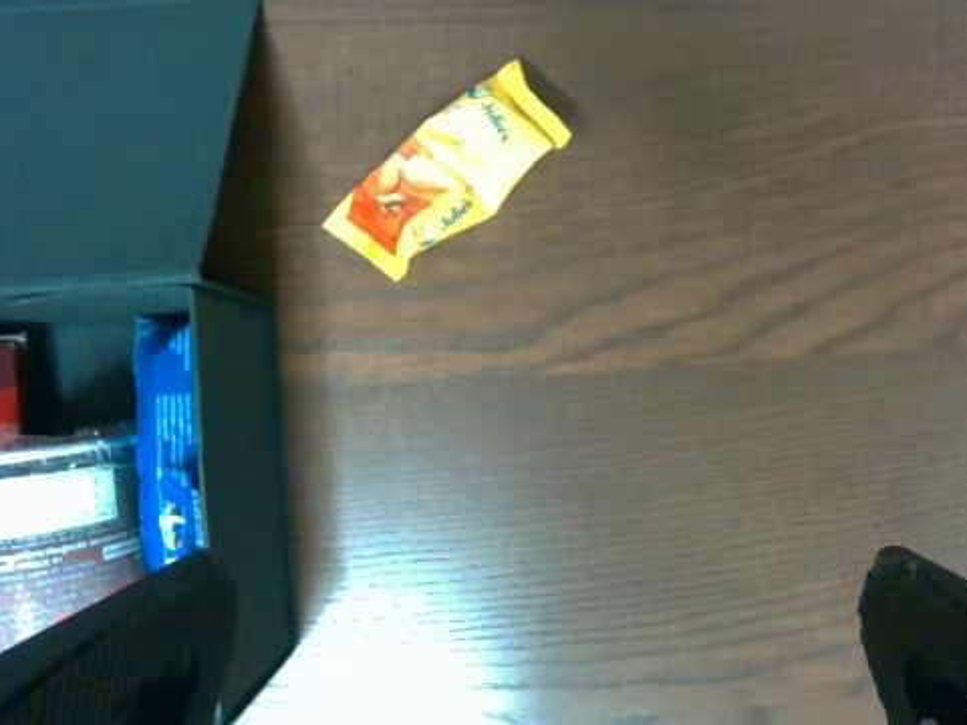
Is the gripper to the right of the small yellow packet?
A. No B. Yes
B
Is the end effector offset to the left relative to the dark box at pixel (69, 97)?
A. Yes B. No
B
